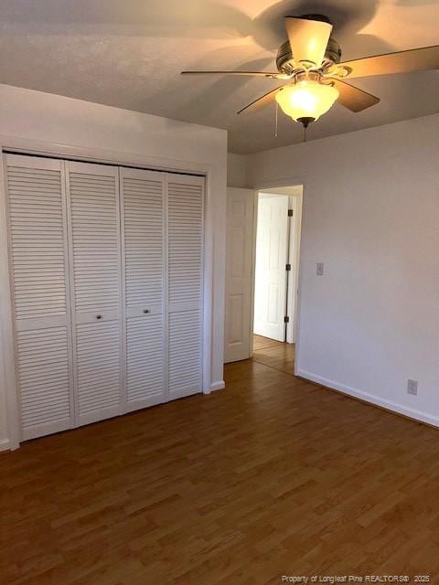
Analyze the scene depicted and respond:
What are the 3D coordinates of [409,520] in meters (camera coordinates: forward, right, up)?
(2.04, 0.99, -1.19)

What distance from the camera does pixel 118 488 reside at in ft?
7.50

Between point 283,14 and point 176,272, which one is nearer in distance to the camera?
point 283,14

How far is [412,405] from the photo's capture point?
3.19 meters

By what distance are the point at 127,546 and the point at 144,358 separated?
159cm

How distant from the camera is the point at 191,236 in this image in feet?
11.2

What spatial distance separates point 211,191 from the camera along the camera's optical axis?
136 inches

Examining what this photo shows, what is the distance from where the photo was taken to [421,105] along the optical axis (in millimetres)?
2721

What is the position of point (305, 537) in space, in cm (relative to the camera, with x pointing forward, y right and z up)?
(191, 42, -120)

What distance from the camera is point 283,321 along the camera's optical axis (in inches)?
216

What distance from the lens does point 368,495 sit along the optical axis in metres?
2.23

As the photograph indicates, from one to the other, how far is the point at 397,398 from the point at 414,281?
3.27 feet

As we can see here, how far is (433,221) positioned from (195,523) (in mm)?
2645

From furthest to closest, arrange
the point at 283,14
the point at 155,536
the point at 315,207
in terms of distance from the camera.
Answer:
the point at 315,207 > the point at 155,536 > the point at 283,14

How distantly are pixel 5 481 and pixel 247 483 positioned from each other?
1.46m

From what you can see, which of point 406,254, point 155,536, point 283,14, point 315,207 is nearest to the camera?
point 283,14

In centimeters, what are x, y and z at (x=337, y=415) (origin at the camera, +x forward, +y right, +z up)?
(326, 98, -103)

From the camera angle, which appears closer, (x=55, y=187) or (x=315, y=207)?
(x=55, y=187)

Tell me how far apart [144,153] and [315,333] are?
2.33 metres

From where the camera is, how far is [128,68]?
2158 mm

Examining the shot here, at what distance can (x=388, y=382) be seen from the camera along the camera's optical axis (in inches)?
131

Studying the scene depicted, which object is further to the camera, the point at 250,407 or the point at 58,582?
the point at 250,407

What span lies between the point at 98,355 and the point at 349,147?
2.79 meters
